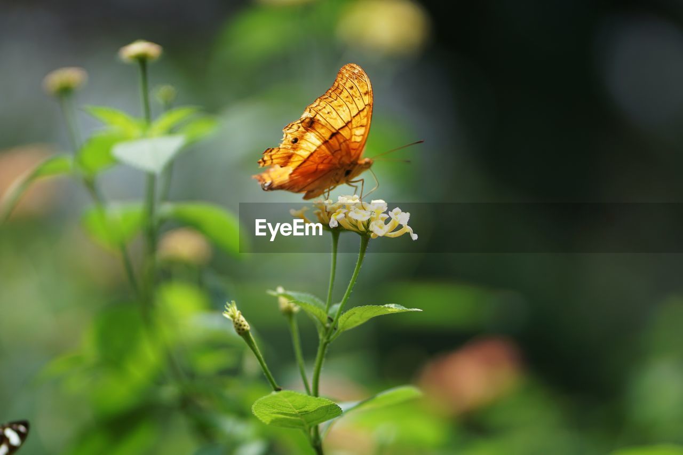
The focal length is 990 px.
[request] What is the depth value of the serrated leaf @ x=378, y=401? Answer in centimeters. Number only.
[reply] 31
